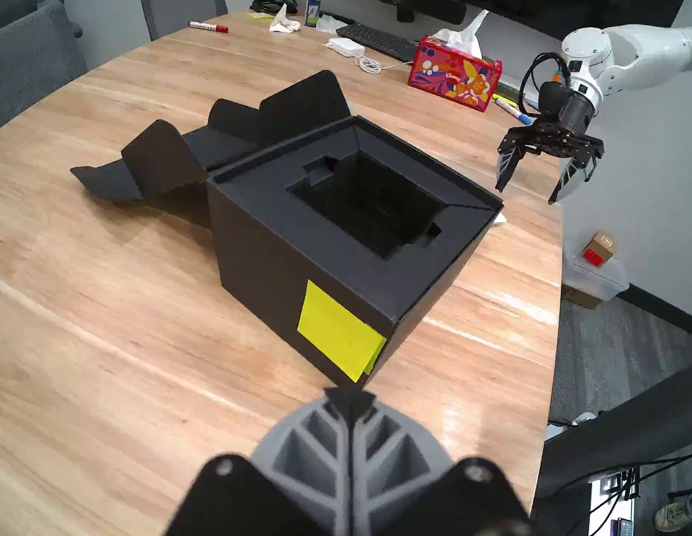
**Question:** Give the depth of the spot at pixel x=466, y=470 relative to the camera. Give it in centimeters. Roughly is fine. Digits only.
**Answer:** 7

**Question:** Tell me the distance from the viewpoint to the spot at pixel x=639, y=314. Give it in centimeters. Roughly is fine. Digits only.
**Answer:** 169

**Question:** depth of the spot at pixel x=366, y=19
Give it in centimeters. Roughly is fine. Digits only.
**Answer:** 134

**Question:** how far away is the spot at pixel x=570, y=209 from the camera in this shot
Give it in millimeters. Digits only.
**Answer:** 1532

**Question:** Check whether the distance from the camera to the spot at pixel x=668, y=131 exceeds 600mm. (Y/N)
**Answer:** Y

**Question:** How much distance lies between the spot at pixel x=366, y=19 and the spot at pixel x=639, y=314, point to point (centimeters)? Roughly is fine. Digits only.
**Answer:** 194

